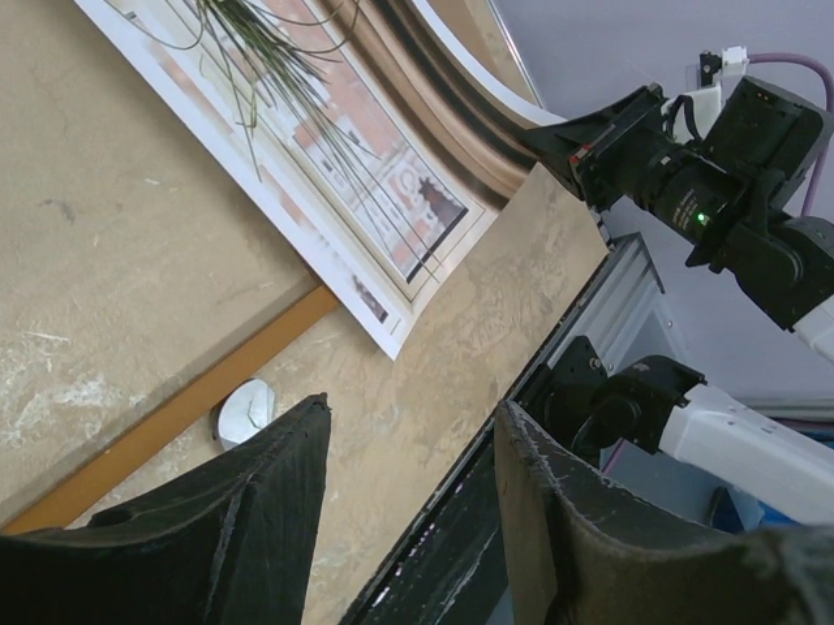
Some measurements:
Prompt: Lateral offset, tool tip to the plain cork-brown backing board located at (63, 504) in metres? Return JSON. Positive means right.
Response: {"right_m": -0.201}

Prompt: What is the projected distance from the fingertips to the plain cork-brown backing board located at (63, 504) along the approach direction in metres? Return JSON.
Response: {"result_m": 0.046}

